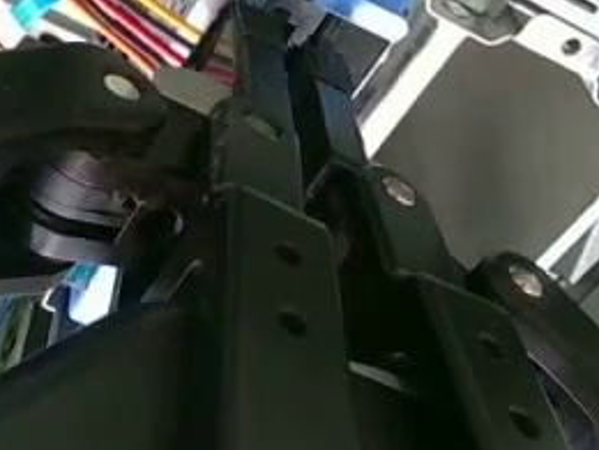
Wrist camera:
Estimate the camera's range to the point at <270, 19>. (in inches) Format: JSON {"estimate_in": 6.2}
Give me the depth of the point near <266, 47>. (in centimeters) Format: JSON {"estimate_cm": 14.7}
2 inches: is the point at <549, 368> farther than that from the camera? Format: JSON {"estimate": true}
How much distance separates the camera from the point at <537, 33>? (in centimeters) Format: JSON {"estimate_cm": 15.8}
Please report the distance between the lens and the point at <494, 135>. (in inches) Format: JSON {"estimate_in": 9.8}
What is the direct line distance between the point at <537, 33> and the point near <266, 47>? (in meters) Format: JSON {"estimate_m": 0.048}
